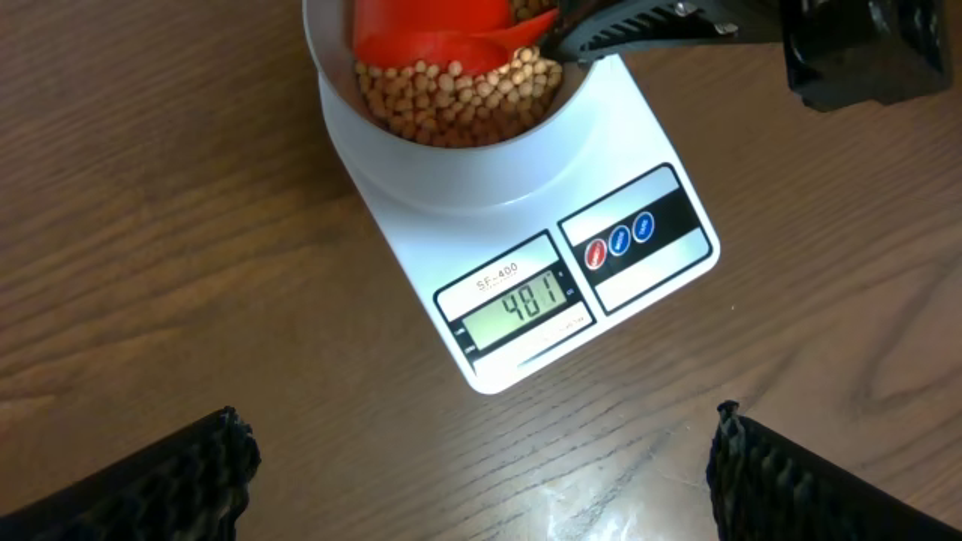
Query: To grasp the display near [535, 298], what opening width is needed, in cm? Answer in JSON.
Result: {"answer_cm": 1.8}
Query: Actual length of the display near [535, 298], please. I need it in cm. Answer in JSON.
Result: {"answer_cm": 5.1}
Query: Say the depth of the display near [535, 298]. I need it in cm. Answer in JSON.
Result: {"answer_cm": 25.0}
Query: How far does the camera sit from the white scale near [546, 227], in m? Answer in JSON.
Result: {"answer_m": 0.248}
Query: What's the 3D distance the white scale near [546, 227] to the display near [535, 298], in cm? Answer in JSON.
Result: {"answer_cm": 3.6}
